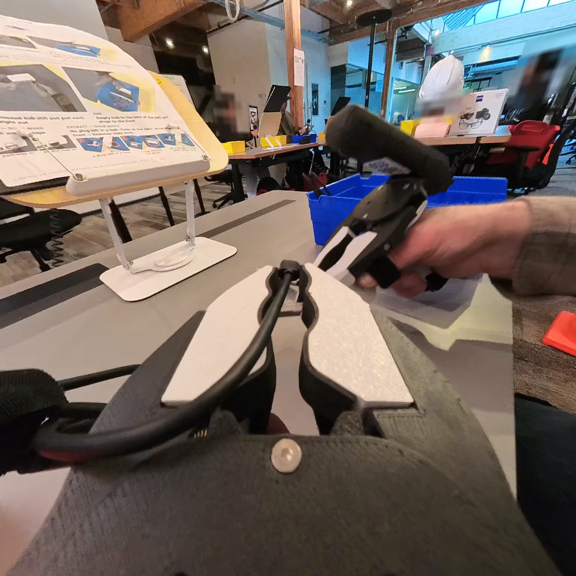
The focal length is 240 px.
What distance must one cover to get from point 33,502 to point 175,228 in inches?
23.87

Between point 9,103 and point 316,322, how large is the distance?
1.622 ft

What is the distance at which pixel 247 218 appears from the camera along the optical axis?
69.9cm

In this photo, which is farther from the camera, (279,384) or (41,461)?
(279,384)

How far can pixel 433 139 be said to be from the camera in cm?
144.9

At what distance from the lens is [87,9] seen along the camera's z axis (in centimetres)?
317.6

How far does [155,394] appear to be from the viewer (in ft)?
0.21

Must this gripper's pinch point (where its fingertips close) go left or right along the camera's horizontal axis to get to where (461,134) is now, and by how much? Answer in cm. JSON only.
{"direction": "right", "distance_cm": 112.8}

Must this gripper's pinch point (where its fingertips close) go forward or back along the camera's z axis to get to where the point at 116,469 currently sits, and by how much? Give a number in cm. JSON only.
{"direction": "back", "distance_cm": 9.2}

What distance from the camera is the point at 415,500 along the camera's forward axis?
0.04 m

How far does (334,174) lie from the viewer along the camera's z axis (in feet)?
13.79

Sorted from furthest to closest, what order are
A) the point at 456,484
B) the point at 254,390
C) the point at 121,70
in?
the point at 121,70 → the point at 254,390 → the point at 456,484

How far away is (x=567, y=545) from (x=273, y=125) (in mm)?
3136

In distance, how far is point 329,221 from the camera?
0.45m

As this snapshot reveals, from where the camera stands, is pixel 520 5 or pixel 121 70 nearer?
pixel 121 70

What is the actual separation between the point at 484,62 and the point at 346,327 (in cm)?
774.2

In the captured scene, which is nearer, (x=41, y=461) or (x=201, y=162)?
(x=41, y=461)

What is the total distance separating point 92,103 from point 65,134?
3.18 inches

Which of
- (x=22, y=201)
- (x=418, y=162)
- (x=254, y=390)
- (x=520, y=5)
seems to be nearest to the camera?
(x=254, y=390)

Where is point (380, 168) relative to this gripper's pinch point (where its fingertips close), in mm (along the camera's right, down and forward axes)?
(88, -103, 86)

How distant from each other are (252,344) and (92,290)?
476 millimetres

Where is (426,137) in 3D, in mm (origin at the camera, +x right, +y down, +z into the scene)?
(876, -956, 1533)

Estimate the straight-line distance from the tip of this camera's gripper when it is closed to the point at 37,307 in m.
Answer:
0.47

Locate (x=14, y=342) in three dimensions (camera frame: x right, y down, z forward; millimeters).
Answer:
(-365, 73, 322)

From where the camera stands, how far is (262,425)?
0.20 meters

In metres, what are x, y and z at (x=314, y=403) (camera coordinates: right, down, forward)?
(0.008, 0.035, 0.073)

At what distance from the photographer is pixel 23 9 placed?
9.113 feet
